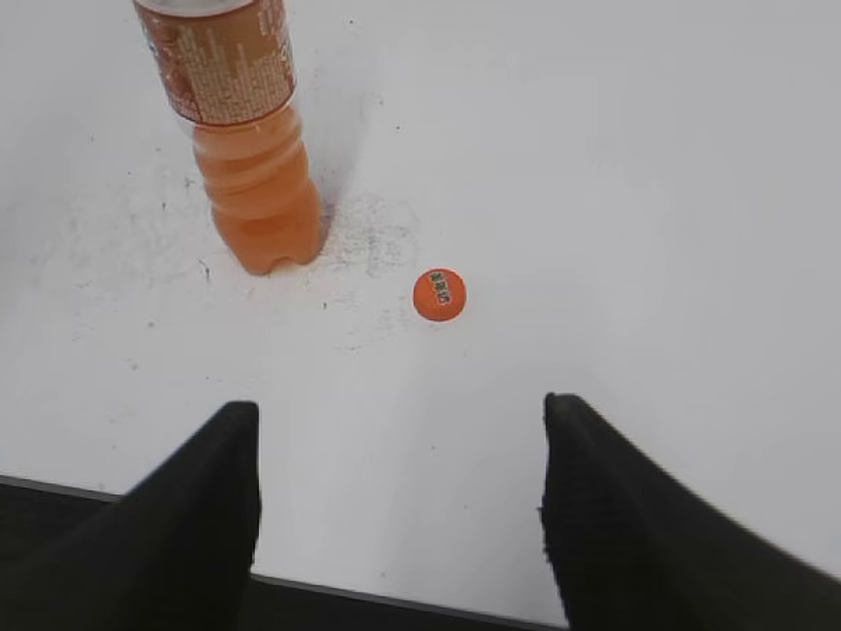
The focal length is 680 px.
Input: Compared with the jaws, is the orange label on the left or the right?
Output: left
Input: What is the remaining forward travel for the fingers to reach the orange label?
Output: 0.190m
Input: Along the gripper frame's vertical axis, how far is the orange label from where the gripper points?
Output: up: 0.049m
